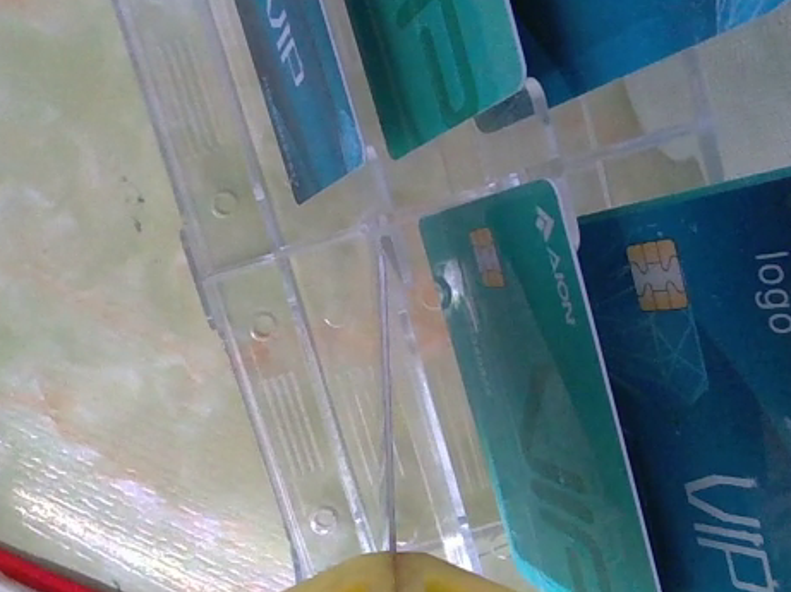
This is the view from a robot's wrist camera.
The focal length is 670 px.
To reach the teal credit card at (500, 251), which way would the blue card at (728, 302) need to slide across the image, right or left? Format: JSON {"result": "left"}
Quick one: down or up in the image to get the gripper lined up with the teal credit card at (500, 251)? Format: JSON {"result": "up"}
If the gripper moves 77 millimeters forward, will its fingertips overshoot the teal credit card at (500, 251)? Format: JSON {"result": true}
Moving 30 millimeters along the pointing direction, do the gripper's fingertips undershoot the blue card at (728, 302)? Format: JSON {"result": false}
